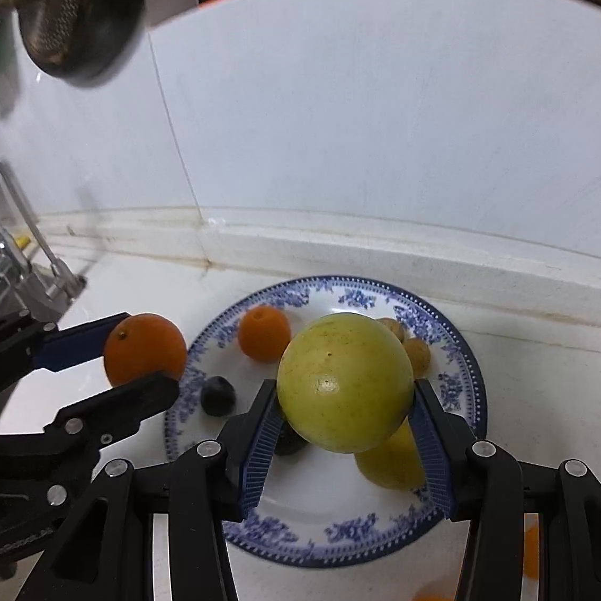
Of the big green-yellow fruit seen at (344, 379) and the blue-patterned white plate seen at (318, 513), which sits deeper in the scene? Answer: the blue-patterned white plate
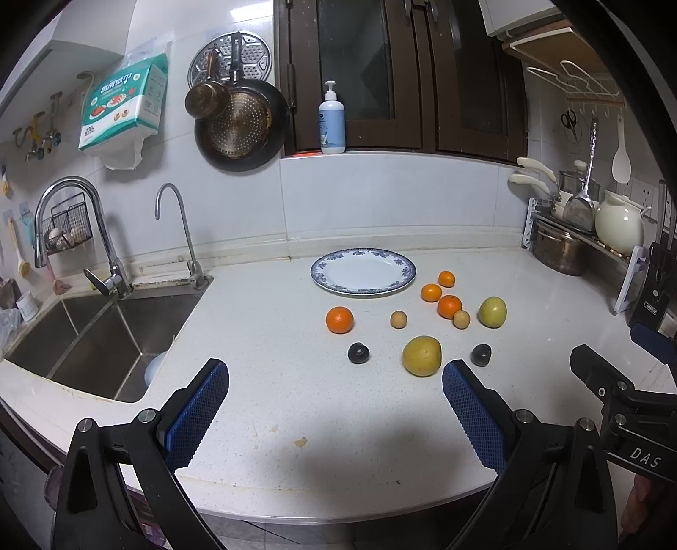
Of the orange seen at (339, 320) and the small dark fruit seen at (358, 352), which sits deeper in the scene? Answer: the orange
